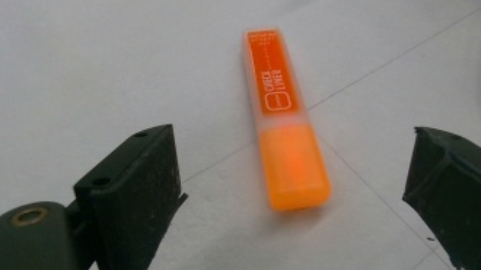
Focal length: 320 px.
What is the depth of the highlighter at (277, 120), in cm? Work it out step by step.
True size ≈ 2.3 cm
Endpoints: (257, 124), (306, 115)
Apparent size = √((306 − 257)² + (124 − 115)²) = 50 px
Depth = focal length × true size ÷ apparent size = 320 × 2.3 ÷ 50 = 14.7 cm
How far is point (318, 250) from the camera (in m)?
0.135
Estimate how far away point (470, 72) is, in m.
0.191
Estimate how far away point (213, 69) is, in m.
0.187
